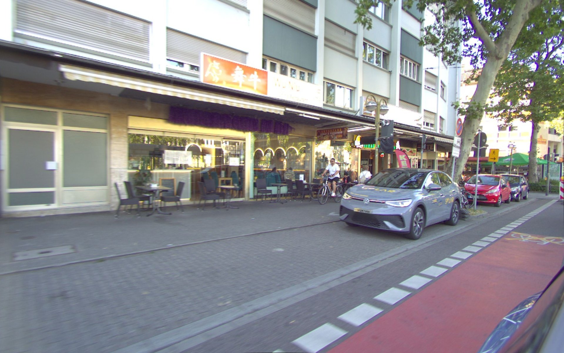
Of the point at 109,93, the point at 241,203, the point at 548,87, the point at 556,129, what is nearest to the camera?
the point at 109,93

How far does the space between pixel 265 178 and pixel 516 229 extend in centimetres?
831

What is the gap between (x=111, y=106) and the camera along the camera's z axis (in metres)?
8.33

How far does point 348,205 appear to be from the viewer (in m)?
7.11

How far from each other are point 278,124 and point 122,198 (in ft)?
21.8

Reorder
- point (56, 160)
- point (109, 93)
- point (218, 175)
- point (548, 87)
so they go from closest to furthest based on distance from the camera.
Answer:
1. point (56, 160)
2. point (109, 93)
3. point (218, 175)
4. point (548, 87)

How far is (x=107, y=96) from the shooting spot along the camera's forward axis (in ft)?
27.1

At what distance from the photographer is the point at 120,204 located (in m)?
7.47

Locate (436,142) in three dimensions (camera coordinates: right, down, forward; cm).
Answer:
(1052, -195, 1935)

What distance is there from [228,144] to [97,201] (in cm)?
1024

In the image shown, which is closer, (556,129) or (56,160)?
(56,160)

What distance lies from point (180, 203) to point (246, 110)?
3.96 metres

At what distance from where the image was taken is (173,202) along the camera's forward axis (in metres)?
9.52

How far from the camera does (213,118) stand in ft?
33.3

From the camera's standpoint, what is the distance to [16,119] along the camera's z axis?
718cm

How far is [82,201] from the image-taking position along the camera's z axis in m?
8.09

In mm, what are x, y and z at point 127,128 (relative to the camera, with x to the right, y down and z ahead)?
(-4457, -1254, 8619)

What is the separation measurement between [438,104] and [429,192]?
62.5 ft

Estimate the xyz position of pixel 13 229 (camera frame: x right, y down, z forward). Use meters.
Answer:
(-5.32, 1.10, 5.86)

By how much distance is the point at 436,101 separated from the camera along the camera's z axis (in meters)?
22.6

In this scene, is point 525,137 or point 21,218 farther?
point 525,137

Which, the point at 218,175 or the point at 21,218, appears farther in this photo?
the point at 218,175

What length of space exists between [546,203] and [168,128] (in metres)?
18.3
